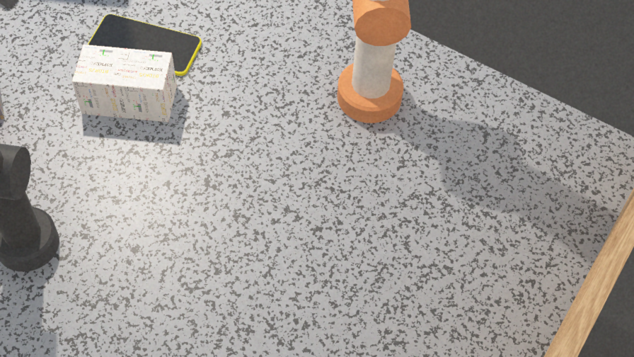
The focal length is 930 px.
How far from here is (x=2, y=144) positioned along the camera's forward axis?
1.03 m

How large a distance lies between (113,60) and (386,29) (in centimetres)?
38.1

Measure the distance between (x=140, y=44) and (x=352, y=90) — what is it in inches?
12.85

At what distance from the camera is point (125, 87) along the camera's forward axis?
1239 mm

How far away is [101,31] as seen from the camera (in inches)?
54.11

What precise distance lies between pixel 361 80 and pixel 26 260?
19.49 inches

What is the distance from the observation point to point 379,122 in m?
1.31

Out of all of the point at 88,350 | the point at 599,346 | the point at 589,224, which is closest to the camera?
the point at 88,350

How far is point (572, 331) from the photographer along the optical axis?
871 mm

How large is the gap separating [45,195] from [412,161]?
49.5 cm

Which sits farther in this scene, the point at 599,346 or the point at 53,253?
the point at 599,346

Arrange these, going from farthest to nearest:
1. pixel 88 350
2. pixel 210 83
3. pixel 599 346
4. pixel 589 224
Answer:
1. pixel 599 346
2. pixel 210 83
3. pixel 589 224
4. pixel 88 350

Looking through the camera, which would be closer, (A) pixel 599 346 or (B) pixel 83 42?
(B) pixel 83 42

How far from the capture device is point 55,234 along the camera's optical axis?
3.817ft

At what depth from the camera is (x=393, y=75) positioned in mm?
1310

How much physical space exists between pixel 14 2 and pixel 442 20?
118.6cm

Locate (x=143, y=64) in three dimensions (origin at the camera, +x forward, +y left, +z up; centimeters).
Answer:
(125.8, 23.5, 15.4)

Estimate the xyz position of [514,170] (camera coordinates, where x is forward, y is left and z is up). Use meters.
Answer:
(1.270, -0.270, 0.011)

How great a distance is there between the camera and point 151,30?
4.521ft

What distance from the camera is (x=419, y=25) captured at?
2.29 meters

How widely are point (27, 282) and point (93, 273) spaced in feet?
0.27

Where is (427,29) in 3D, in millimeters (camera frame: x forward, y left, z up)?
(2281, -273, 367)

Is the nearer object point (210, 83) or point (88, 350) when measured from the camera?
point (88, 350)
